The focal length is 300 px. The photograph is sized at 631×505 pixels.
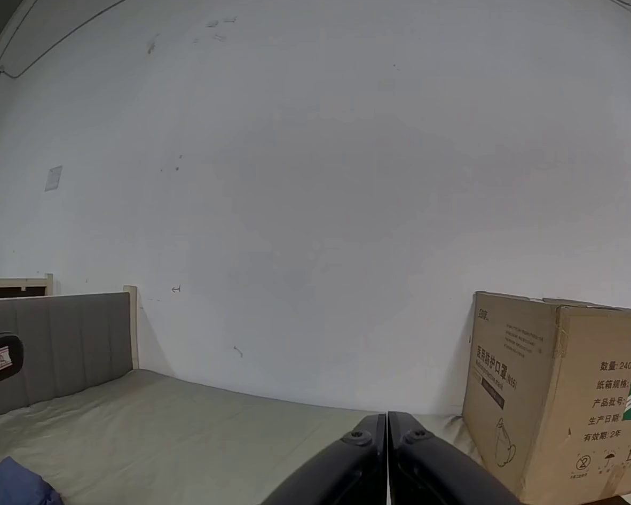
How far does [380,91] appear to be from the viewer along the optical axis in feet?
3.850

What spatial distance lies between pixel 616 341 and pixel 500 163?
862mm

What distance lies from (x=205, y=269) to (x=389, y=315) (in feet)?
2.613

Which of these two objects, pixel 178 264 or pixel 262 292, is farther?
pixel 178 264

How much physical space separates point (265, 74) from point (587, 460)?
182.3 centimetres

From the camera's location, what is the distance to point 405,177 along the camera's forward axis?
3.657ft

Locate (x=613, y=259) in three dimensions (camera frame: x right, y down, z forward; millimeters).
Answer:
(1260, -8, 860)

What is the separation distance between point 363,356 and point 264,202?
0.725 metres

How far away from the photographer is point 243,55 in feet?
4.484

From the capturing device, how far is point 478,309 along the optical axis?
0.968m

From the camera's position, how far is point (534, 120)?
39.40 inches

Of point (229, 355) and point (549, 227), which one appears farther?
point (229, 355)

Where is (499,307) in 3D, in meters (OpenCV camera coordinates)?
(0.530, 0.154, 0.756)

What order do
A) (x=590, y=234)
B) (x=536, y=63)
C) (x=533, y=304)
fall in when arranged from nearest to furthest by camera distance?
(x=533, y=304)
(x=590, y=234)
(x=536, y=63)

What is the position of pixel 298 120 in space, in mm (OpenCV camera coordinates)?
(-96, -563, 1245)

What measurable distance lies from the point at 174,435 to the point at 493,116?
64.79 inches

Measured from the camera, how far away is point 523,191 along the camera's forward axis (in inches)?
39.13

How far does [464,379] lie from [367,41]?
1.552m

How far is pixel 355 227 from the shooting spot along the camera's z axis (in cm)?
114.3

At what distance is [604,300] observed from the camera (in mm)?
860

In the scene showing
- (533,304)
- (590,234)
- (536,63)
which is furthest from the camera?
(536,63)

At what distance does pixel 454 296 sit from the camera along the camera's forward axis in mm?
1032
